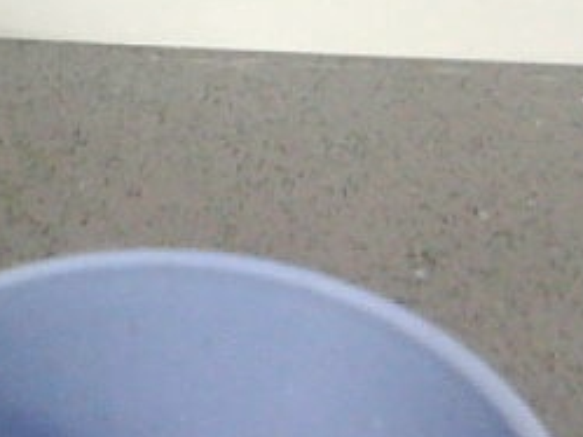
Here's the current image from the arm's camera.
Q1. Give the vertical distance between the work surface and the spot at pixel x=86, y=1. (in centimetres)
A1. About 1.7cm

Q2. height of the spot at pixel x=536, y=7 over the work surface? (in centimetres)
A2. About 2.3cm

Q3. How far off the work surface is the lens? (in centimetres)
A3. About 19.4cm

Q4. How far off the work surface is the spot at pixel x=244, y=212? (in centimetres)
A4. About 0.0cm

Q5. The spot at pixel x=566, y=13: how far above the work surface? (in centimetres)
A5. About 2.1cm

